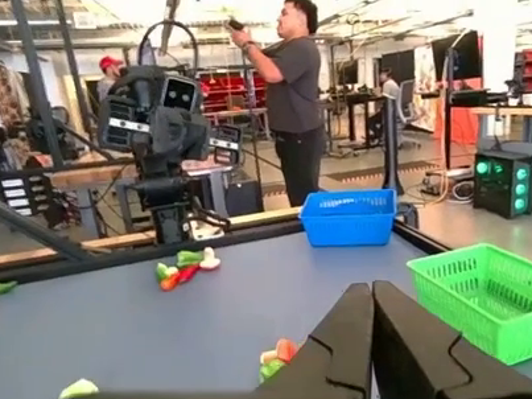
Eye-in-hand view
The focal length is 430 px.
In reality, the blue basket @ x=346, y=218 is 14.3 cm wide.
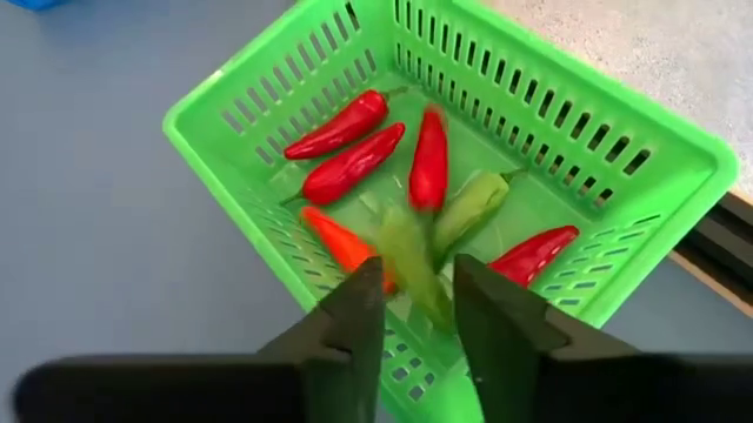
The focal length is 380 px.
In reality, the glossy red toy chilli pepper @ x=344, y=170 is 1.5 cm wide.
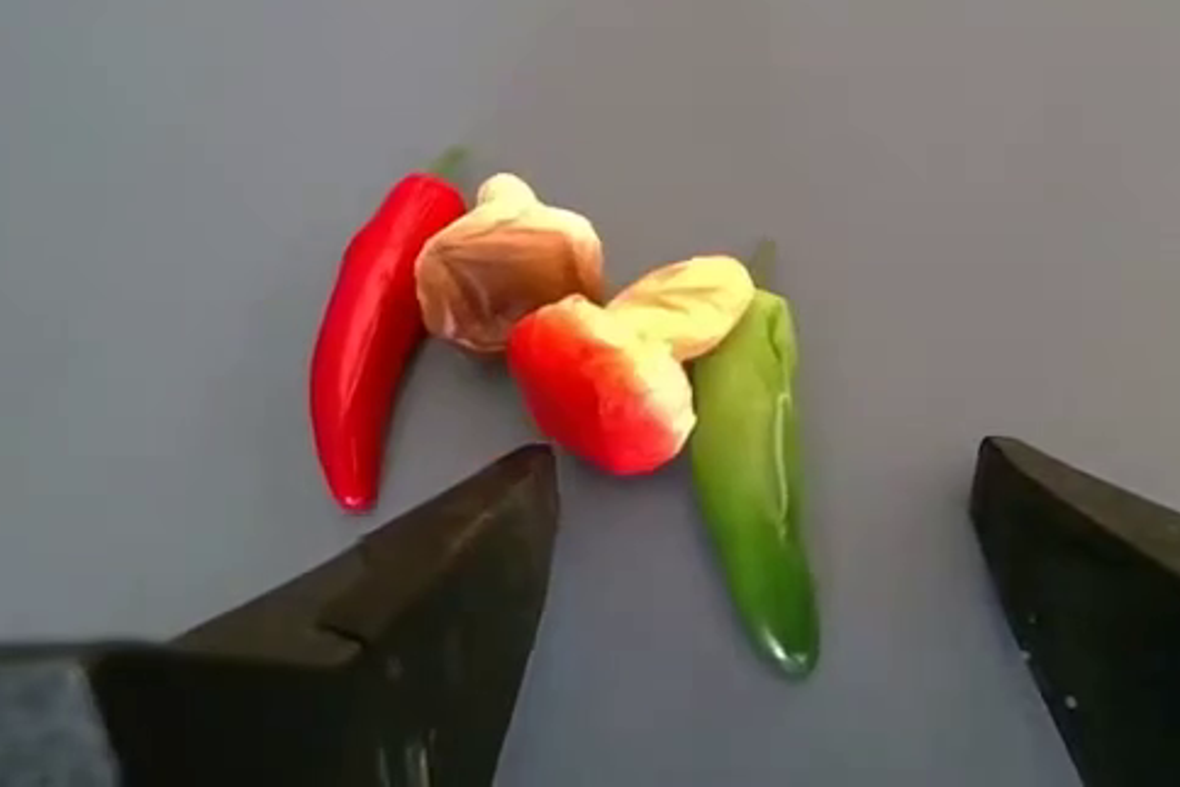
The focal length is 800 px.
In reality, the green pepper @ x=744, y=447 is 1.4 cm wide.
